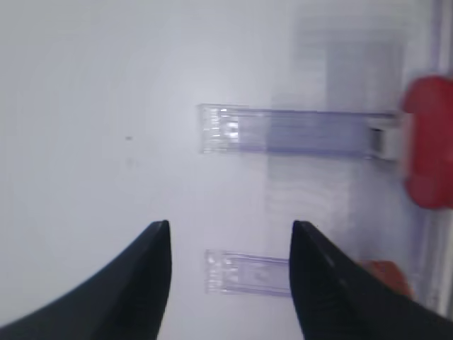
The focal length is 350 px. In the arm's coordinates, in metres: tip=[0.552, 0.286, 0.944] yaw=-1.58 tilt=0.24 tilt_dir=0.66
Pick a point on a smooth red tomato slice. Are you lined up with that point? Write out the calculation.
Smooth red tomato slice: pixel (428, 151)
Where the gripper would land: (256, 150)
Error right in the picture ≈ 0.098 m
Error up in the picture ≈ 0.015 m
Picture right, in the arm's axes = (cos(yaw), sin(yaw)) = (cos(-1.58), sin(-1.58)) = (-0.009, -1.000)
Picture up, in the arm's axes = (-sin(yaw), cos(yaw)) = (1.000, -0.009)
Move = error right × picture right + error up × picture up = 0.098 × (-0.009, -1.000) + 0.015 × (1.000, -0.009) = (0.014, -0.098) m
Goal = tip + move = (0.552, 0.286) + (0.014, -0.098) = (0.566, 0.188) m
Distance to move = √(0.014² + (-0.098)²) = 0.099 m
Lined up (within 0.02 m)? 0.099 ≥ 0.02, so no
